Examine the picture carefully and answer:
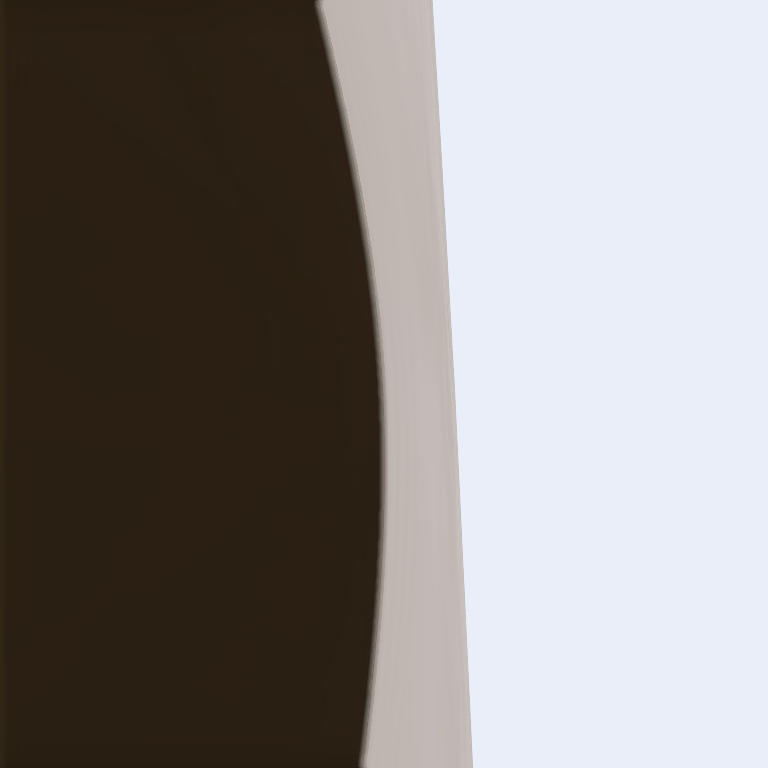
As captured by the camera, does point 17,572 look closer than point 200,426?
Yes

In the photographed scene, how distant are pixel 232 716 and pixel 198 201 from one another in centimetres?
14.0

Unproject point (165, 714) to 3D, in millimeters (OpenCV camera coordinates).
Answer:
(-47, 71, 68)

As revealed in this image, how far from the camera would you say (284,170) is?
13.2 cm

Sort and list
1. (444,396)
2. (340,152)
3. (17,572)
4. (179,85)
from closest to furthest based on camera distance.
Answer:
(17,572)
(179,85)
(444,396)
(340,152)

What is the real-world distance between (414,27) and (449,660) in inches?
5.47

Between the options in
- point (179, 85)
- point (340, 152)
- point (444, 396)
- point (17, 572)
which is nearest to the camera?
point (17, 572)

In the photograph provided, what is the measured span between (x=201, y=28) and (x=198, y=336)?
89 mm

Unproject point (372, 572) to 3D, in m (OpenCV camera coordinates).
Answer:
(-0.008, 0.134, 0.224)

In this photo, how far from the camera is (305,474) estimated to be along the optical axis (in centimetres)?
13.5

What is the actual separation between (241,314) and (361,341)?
0.13 m

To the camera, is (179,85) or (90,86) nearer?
(90,86)

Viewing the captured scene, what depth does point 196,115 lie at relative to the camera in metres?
0.09

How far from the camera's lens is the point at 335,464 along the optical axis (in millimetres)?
169

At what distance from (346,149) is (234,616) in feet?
0.86

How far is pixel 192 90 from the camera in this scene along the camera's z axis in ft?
0.28

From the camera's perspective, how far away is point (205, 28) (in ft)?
0.30

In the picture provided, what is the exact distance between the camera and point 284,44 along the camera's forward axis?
0.14 metres

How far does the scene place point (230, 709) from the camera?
0.283ft

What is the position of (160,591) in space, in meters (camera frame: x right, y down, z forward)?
(-0.048, 0.045, 0.068)

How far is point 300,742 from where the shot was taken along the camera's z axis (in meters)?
0.12

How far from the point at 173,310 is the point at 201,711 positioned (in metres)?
0.10
